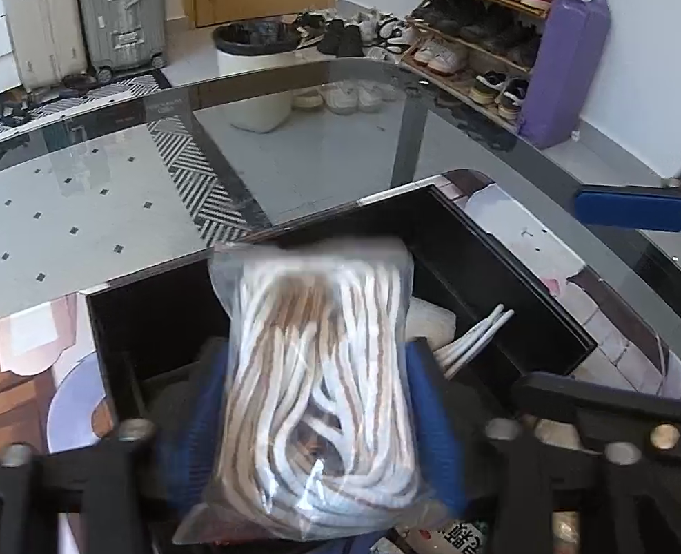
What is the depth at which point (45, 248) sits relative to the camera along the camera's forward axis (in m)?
0.256

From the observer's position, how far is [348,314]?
0.120 metres

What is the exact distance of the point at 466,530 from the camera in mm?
155

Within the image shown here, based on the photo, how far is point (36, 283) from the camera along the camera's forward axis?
23.2 cm

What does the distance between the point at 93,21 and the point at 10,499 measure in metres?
1.752

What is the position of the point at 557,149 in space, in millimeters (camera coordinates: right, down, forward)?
(774, -432, 1313)

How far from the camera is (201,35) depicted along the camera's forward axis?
1.783 m

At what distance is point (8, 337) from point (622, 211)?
1.096 ft

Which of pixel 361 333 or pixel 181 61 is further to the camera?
pixel 181 61

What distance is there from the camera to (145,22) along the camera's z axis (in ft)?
4.288

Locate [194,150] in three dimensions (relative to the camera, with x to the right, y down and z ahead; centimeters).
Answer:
(-13.5, -11.6, 36.5)

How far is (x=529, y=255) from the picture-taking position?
0.293 m

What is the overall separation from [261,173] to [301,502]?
0.990 feet

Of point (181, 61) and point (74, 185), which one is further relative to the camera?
point (181, 61)

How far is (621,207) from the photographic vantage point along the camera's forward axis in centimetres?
15.4

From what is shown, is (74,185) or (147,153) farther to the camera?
(147,153)

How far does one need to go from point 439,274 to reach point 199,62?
1.720m

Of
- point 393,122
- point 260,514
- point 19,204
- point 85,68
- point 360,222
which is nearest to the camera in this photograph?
point 260,514

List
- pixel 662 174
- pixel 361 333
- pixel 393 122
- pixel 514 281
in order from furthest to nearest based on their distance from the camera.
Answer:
pixel 662 174
pixel 393 122
pixel 514 281
pixel 361 333

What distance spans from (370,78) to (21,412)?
53.3 centimetres

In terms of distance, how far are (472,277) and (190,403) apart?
15.1cm

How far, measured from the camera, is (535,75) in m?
1.171

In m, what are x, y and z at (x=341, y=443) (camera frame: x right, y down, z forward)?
(0.001, 0.040, 0.096)
